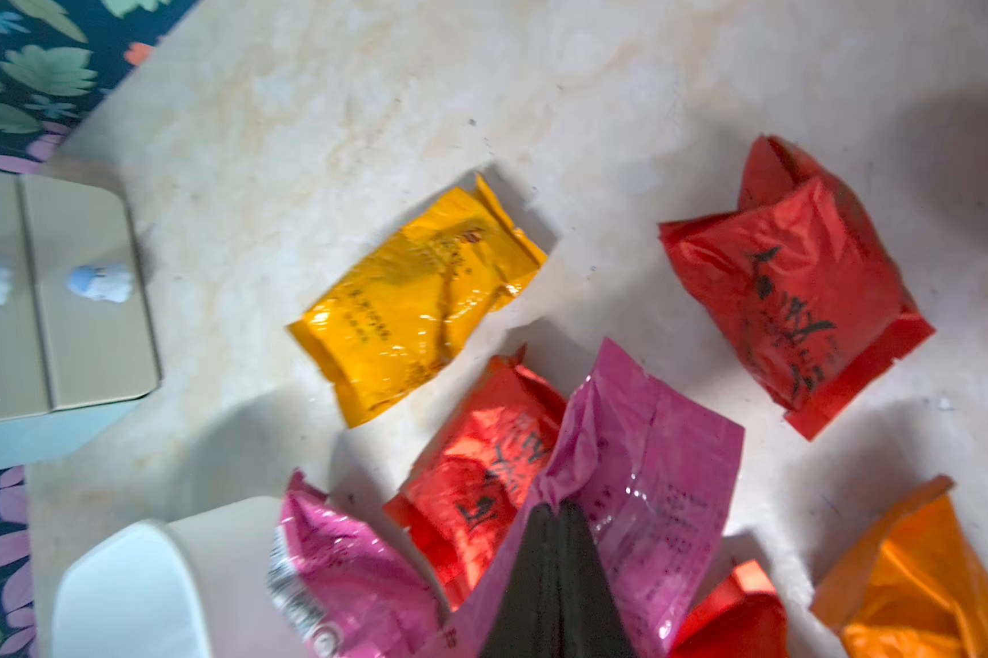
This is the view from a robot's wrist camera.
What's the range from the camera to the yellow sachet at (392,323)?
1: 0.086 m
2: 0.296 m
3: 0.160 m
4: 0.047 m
3
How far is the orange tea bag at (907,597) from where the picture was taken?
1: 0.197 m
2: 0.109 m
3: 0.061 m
2
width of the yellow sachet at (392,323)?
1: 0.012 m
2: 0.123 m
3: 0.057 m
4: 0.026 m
3
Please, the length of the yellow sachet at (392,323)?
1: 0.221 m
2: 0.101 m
2
